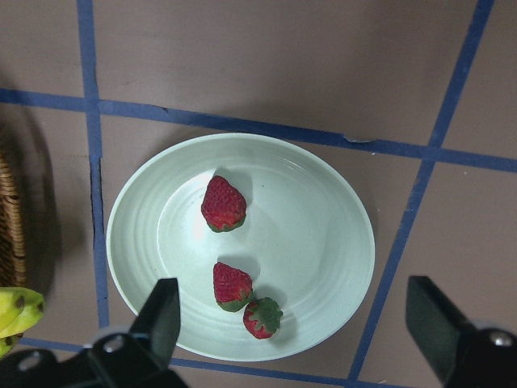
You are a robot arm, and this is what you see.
<question>I'm curious how wide the plate located at (304, 246) is. (in inches) Round it. Number only.</question>
<answer>8</answer>
<question>I'm wondering whether the small red strawberry located at (262, 313) is less wide than 3 inches. Yes or no?</question>
<answer>Yes</answer>
<question>What's the depth to the small red strawberry located at (262, 313), in inches? Round it. Number only.</question>
<answer>12</answer>
